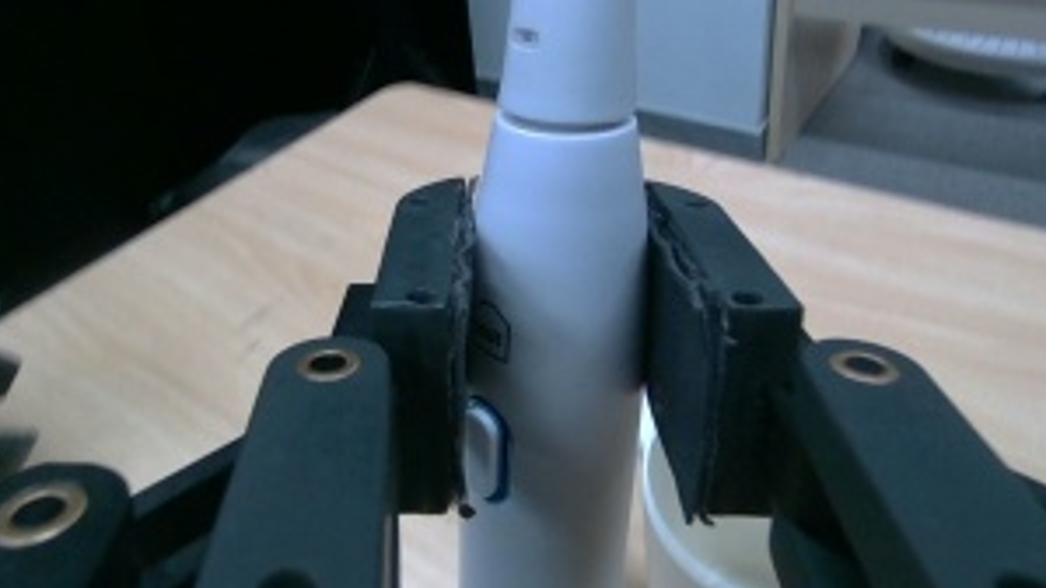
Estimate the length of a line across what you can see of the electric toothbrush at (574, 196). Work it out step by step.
Real span: about 2.0 cm
Endpoints: (478, 193), (642, 199)
Span in pixels = sqrt((642 - 478)^2 + (199 - 193)^2) = 164 px
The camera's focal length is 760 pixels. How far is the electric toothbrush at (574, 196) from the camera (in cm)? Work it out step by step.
Distance = focal length * real span / span in pixels = 760 * 2.0 / 164 = 9.3 cm
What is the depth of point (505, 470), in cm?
9.6
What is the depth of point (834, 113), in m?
1.637
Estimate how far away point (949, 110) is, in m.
1.592
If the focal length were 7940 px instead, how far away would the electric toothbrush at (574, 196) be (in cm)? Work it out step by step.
Distance = focal length * real span / span in pixels = 7940 * 2.0 / 164 = 96.8 cm
